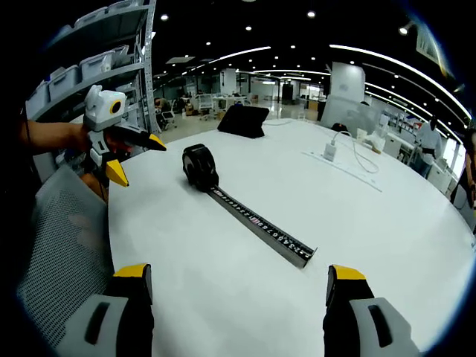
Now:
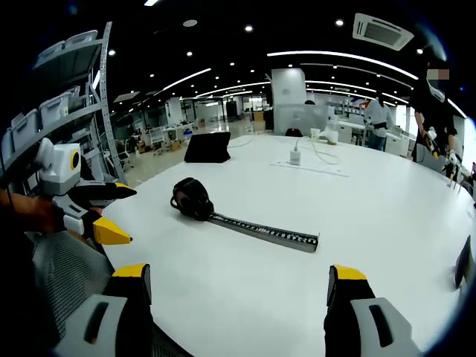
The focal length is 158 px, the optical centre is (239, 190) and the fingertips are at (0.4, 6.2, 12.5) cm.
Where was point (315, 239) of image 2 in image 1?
[308, 253]
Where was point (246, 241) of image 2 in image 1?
[238, 228]
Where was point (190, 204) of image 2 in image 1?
[194, 172]
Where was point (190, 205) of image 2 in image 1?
[193, 172]
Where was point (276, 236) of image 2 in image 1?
[267, 233]
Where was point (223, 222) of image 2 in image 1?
[221, 199]
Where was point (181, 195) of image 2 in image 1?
[188, 160]
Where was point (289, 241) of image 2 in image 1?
[280, 244]
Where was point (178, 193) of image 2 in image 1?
[185, 158]
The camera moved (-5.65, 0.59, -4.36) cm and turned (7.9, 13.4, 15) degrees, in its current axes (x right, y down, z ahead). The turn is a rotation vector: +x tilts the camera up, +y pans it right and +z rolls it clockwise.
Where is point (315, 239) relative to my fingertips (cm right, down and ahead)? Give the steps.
Match in image 1: (308, 253)
Lens distortion: noticeable, but triangulation still works here
Without the rotation = (308, 253) rotated by (-7.9, -13.4, -15) degrees = (286, 258)
Parallax in x = 286 − 315 = -29 px
Pixels from centre = 286 − 239 = 47 px
Depth = (focal length × move right − pixels from centre × move ahead) / parallax = (158 × (-5.65) − 47 × (-4.36)) / (-29) = (-892.7 − (-204.92)) / (-29) = -687.78 / (-29) = 23.7 cm
Right of the camera ≈ 12.8 cm
Down from the camera ≈ 8.4 cm
Offset = (right, down, depth) − fingertips = (12.8, 8.4, 23.7) − (0.4, 6.2, 12.5) = (12.4, 2.2, 11.2) cm
Is that point where the fingertips would close? no
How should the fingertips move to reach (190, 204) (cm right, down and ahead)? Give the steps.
Match in image 1: (194, 172)
Lens distortion: small
Without the rotation = (194, 172) rotated by (-7.9, -13.4, -15) degrees = (150, 212)
Parallax in x = 150 − 190 = -40 px
Pixels from centre = 150 − 239 = -89 px
Depth = (focal length × move right − pixels from centre × move ahead) / parallax = (158 × (-5.65) − (-89) × (-4.36)) / (-40) = (-892.7 − 388.04) / (-40) = -1280.74 / (-40) = 32.0 cm
Right of the camera ≈ -10.3 cm
Down from the camera ≈ 3.1 cm
Offset = (right, down, depth) − fingertips = (-10.3, 3.1, 32.0) − (0.4, 6.2, 12.5) = (-10.7, -3.1, 19.5) cm
Is that point where the fingertips would close? no
